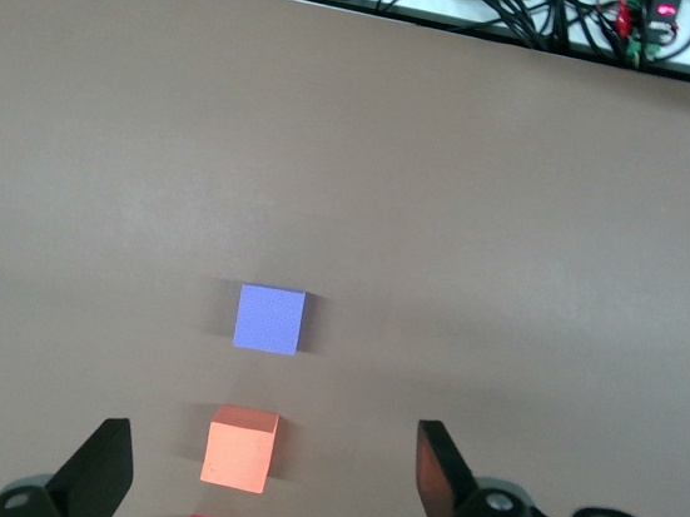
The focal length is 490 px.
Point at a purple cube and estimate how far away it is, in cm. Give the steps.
Pixel: (271, 312)
Opposite edges: (264, 350), (274, 288)
Apparent span = √((274 − 264)² + (350 − 288)²) = 63 px
Actual span ≈ 6.1 cm
Distance = focal length × actual span / apparent span = 490 × 6.1 / 63 = 47.4 cm
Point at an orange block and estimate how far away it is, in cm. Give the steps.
Pixel: (241, 431)
Opposite edges: (231, 486), (247, 408)
Apparent span = √((247 − 231)² + (486 − 408)²) = 80 px
Actual span ≈ 7.8 cm
Distance = focal length × actual span / apparent span = 490 × 7.8 / 80 = 47.8 cm
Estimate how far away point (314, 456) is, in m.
0.527
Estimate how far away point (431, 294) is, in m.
0.522
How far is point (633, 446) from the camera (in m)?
0.516
